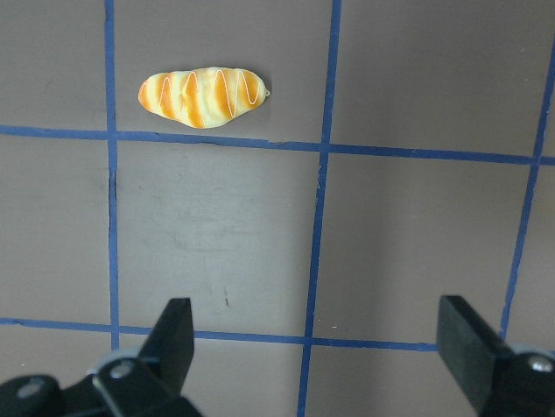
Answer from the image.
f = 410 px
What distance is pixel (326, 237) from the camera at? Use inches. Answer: Pixel (326, 237) sits about 19.1 in away.
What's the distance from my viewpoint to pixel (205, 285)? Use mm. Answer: Depth: 503 mm.
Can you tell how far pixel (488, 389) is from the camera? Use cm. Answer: I'd estimate 10.7 cm.
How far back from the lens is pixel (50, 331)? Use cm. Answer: 52.2 cm.
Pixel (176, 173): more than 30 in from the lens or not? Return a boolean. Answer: false
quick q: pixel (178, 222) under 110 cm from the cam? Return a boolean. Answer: true
